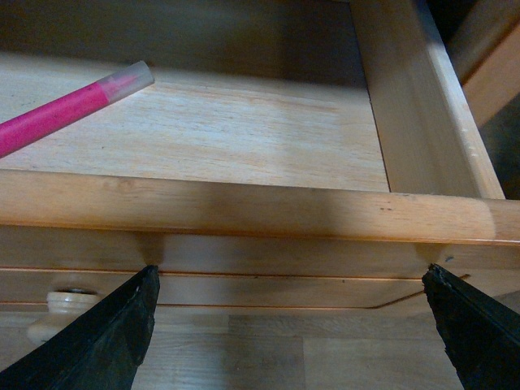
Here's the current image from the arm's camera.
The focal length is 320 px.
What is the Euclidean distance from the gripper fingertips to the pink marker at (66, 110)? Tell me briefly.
0.179 metres from the fingertips.
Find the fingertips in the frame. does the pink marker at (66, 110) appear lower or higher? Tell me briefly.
The pink marker at (66, 110) is higher in the frame.
